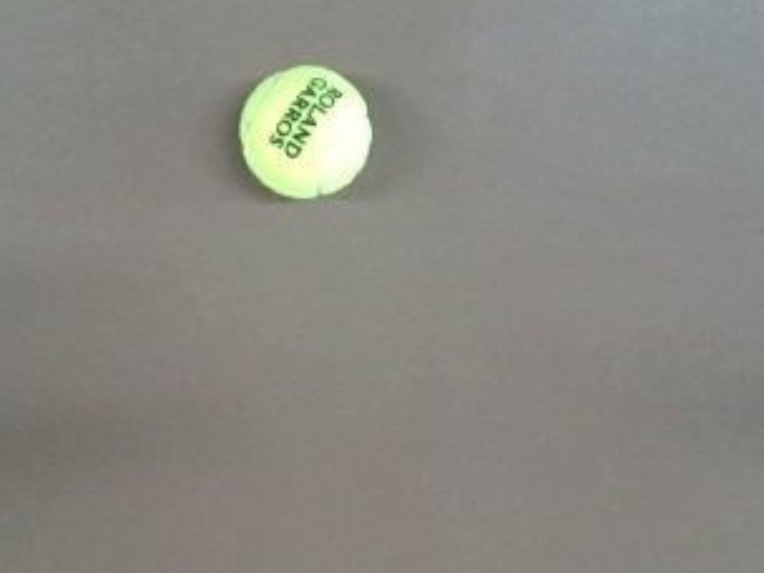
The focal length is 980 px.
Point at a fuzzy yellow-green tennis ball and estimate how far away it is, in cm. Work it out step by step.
Pixel: (302, 129)
Edge pixels: (305, 66), (305, 197)
Size in the image = 197 - 66 = 131 px
True size ≈ 6.6 cm
Distance from the camera = focal length · true size / size in the image = 980 · 6.6 / 131 = 49.4 cm
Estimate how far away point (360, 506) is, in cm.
58.3
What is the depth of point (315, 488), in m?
0.58
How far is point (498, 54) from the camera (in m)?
0.54
